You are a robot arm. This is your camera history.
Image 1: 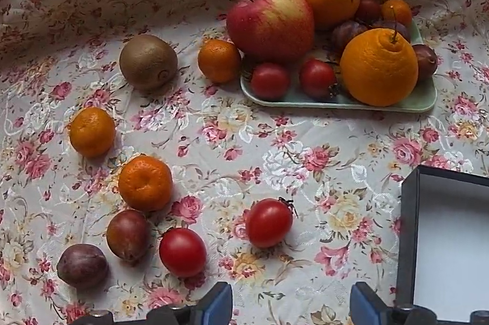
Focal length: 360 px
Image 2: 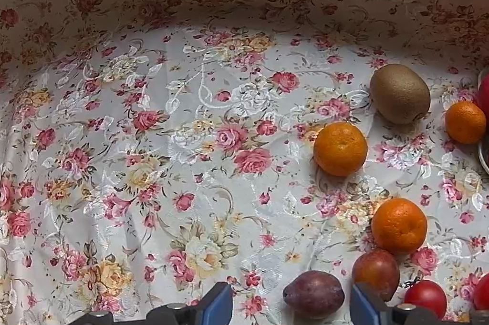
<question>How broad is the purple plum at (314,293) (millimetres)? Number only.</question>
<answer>39</answer>
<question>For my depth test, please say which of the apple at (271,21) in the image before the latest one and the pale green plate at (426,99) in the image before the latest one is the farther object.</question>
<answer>pale green plate</answer>
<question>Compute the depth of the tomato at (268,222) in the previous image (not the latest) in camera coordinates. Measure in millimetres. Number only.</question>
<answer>248</answer>
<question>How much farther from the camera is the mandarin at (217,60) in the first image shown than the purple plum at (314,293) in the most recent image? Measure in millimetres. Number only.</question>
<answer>51</answer>
